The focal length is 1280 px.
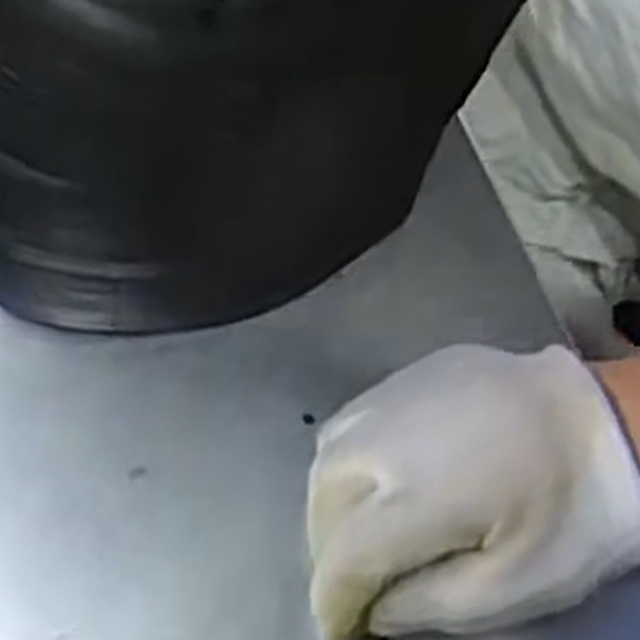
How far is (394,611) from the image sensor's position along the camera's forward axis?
1.306 ft

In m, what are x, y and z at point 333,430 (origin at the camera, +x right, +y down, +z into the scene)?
(0.004, 0.035, 0.419)

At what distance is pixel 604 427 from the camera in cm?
40.0

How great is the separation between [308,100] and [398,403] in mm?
108

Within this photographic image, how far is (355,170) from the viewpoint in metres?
0.405

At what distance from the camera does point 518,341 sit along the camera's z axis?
0.463 m

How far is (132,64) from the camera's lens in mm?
329

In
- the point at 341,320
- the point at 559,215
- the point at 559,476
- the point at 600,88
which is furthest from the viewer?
the point at 559,215

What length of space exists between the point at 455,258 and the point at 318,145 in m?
0.116

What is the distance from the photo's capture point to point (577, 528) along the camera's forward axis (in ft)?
1.287

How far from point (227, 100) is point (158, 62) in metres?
0.026

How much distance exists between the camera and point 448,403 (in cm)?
41.4

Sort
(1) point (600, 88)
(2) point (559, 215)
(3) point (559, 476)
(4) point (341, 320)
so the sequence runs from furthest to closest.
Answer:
(2) point (559, 215), (1) point (600, 88), (4) point (341, 320), (3) point (559, 476)

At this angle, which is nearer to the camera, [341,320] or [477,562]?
[477,562]

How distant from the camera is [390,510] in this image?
0.388 meters

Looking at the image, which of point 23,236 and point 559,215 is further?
point 559,215

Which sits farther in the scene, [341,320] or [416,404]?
[341,320]

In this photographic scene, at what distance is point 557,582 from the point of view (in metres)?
0.397

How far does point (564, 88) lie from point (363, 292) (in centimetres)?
21.6

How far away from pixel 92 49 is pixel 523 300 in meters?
0.212

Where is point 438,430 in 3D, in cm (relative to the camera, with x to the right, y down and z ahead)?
(3.6, 3.4, 40.5)

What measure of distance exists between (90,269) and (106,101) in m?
0.081

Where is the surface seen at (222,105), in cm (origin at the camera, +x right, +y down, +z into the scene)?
(-2.7, -6.0, 35.1)
